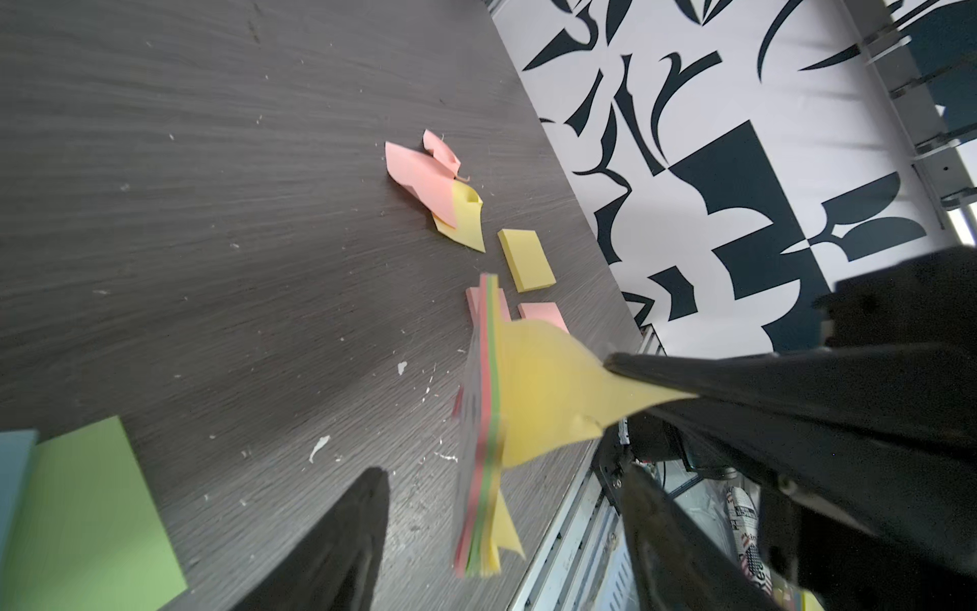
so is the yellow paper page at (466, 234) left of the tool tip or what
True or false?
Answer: true
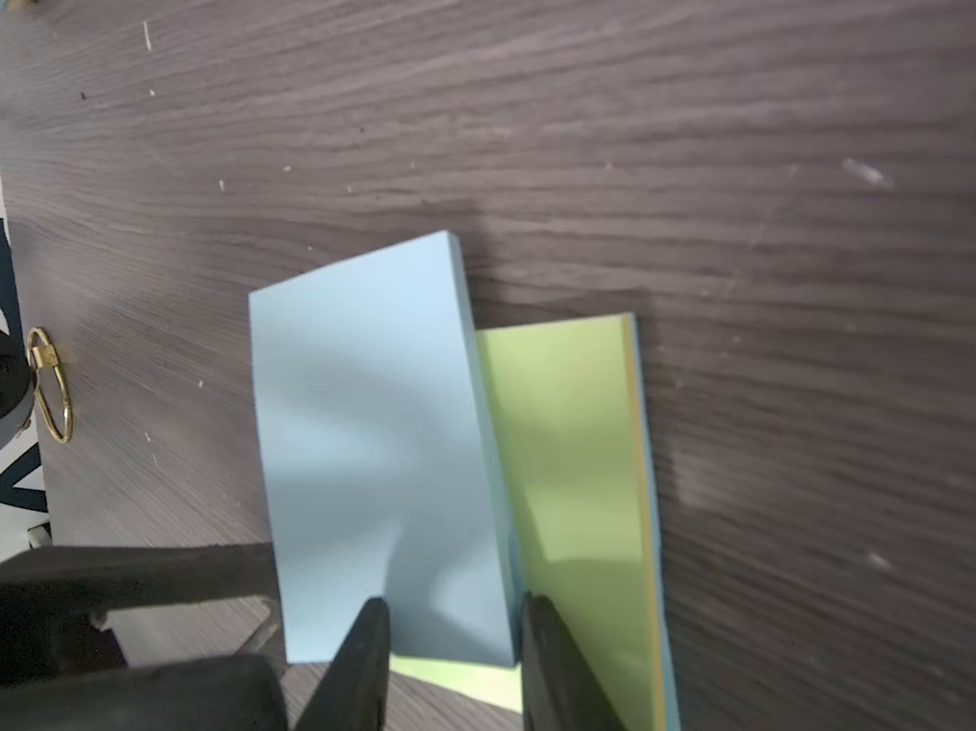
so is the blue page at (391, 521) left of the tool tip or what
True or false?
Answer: true
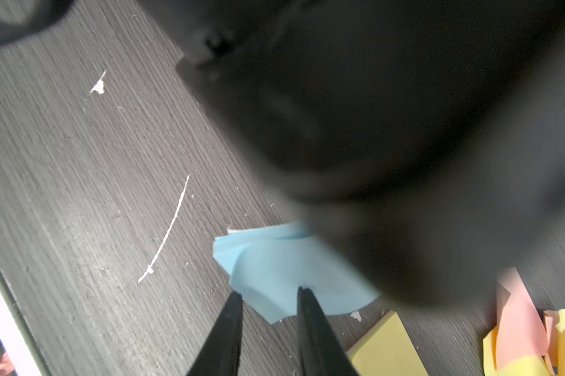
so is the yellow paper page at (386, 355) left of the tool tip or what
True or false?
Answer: false
